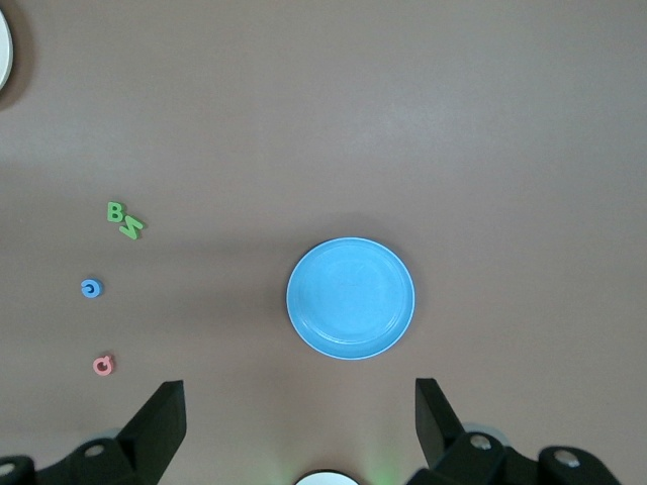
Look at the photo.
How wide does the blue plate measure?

7.8 inches

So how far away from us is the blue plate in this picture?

24.6 inches

